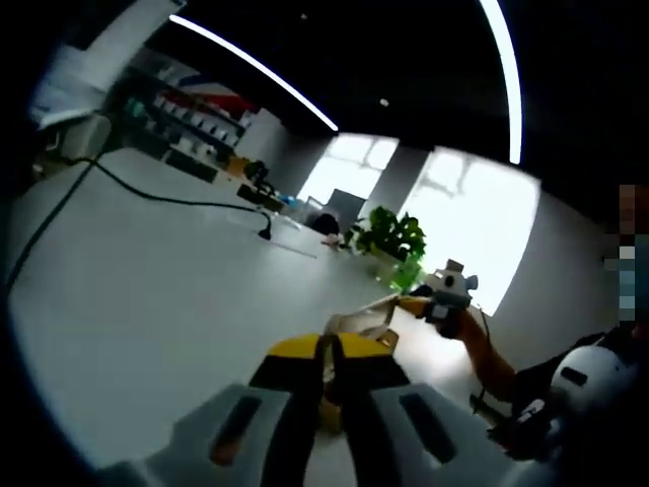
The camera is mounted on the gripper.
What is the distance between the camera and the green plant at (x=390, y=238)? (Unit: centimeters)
approximately 103.4 centimeters
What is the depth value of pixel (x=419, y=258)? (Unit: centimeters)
approximately 96.8 centimeters
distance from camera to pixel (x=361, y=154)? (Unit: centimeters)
approximately 359.5 centimeters
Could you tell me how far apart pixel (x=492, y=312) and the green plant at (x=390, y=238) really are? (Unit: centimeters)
approximately 180.6 centimeters
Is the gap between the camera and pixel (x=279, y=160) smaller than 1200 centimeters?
yes
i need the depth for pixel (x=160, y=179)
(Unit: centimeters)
approximately 44.6 centimeters
